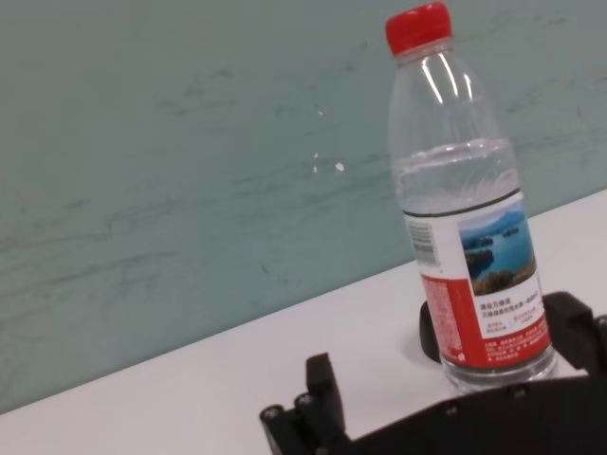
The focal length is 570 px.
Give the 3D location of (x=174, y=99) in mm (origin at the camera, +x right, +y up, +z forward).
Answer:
(-124, 128, 526)

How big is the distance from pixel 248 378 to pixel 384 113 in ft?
0.99

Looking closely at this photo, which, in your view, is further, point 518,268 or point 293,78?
point 293,78

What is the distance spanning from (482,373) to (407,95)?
0.500 ft

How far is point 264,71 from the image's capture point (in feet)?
1.79

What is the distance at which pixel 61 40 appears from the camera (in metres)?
0.49

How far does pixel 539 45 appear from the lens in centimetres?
62.7

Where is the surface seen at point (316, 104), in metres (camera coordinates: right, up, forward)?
(0.006, 0.133, 0.566)

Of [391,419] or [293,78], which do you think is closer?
[391,419]

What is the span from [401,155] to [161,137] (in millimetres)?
296

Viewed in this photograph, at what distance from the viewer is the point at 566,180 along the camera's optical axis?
2.193 feet

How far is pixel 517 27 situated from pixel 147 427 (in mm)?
536

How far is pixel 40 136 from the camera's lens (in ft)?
1.63

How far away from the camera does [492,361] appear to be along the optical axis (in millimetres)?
303

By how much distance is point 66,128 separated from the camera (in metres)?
0.50

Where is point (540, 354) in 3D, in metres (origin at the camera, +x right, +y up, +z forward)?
(0.122, -0.062, 0.304)

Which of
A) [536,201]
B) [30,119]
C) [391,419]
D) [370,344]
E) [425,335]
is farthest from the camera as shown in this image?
[536,201]

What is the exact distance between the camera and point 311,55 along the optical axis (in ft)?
1.83

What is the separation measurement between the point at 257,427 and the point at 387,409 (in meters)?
0.09

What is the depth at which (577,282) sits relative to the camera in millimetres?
468

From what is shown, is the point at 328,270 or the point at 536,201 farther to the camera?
the point at 536,201

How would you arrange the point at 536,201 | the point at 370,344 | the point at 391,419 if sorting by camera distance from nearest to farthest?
the point at 391,419 → the point at 370,344 → the point at 536,201

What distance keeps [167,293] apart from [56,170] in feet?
0.49
